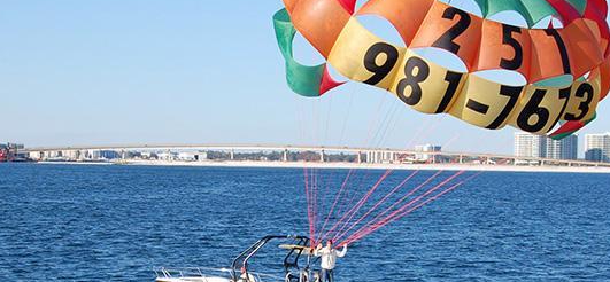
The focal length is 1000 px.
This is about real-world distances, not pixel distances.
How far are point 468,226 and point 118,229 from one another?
80.3 feet

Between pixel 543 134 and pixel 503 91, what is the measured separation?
3.17 m

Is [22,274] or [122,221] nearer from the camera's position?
[22,274]

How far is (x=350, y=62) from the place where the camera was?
21981 mm

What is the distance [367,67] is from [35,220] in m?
48.3

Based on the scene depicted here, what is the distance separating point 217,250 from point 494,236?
64.5ft

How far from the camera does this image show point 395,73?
21.8 metres

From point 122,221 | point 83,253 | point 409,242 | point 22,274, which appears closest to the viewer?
point 22,274

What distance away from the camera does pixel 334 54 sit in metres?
22.3

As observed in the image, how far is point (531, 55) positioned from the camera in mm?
21780

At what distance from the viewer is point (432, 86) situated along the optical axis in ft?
70.4

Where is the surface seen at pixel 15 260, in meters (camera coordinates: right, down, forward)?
(-12.51, 5.19, 42.67)

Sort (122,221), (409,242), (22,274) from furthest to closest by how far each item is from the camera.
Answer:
(122,221), (409,242), (22,274)

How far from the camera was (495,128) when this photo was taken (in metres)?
22.8

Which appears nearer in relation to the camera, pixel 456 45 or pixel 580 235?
pixel 456 45

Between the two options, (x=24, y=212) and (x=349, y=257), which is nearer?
(x=349, y=257)

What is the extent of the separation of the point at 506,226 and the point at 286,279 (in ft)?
147

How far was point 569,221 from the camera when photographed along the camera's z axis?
7664 centimetres

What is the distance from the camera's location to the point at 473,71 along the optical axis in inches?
840

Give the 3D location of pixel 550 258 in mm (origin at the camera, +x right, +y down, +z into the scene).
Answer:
(11908, 5708, 48932)

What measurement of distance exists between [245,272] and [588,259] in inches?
1024

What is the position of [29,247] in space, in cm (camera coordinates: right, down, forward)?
(-1348, 520, 4829)

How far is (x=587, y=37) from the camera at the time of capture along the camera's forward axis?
22695mm
